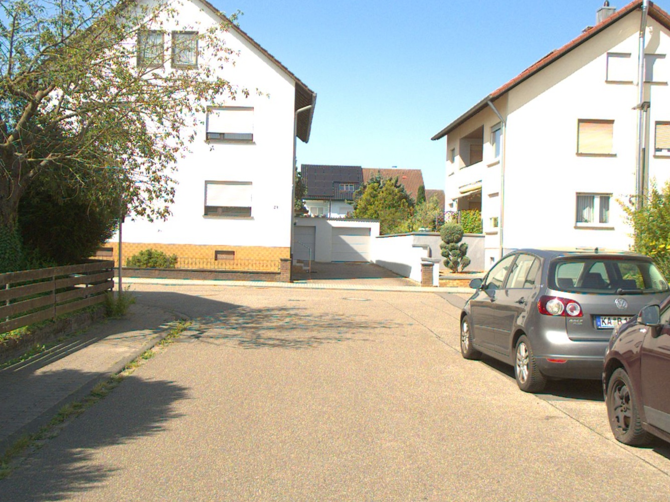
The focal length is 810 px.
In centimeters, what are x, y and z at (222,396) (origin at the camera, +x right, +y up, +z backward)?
(-115, -141, -820)

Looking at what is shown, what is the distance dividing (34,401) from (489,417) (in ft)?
14.1

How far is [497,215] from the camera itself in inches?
1318

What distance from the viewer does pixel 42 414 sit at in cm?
709

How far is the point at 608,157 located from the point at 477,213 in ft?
19.7

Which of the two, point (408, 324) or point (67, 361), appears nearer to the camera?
point (67, 361)

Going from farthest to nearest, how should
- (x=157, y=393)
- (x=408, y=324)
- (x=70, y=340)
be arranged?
(x=408, y=324), (x=70, y=340), (x=157, y=393)

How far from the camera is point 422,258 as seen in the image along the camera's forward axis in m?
33.0

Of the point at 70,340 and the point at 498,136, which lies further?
the point at 498,136

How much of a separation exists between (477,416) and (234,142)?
993 inches

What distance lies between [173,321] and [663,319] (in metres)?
10.9

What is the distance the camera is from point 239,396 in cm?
828

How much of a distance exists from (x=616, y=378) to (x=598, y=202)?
86.8ft

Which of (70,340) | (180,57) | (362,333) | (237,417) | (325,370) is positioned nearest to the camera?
(237,417)

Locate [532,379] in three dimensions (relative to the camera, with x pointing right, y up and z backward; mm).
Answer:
(2183, -1354, -9084)

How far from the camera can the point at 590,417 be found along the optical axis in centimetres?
775

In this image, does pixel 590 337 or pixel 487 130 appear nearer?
pixel 590 337

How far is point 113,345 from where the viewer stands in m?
11.8

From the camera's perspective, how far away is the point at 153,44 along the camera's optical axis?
1187cm

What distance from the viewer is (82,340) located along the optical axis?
12.2 meters

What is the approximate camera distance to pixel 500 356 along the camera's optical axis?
10.5 m

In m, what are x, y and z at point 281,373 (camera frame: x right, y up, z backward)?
(-0.64, -1.40, -9.64)

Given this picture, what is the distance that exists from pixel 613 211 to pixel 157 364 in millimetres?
26069
